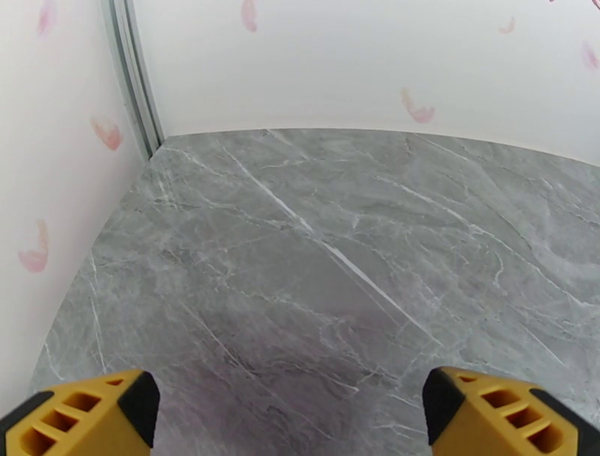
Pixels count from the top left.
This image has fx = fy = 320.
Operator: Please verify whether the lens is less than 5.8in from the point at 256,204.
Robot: No.
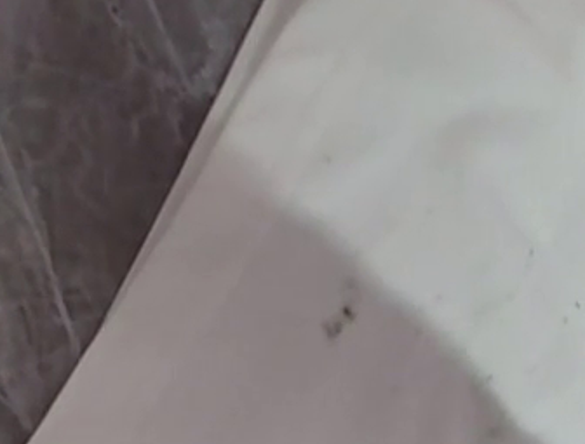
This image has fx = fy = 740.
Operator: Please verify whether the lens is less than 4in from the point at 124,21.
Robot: No.
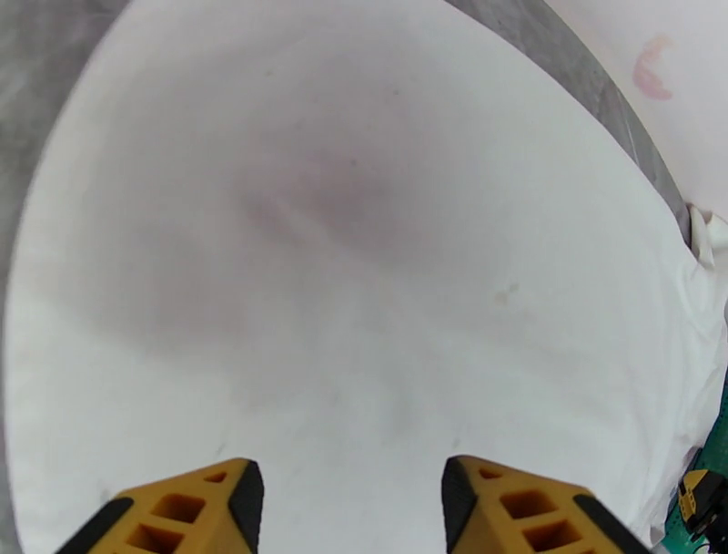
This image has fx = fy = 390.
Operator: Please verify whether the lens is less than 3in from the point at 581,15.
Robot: No.
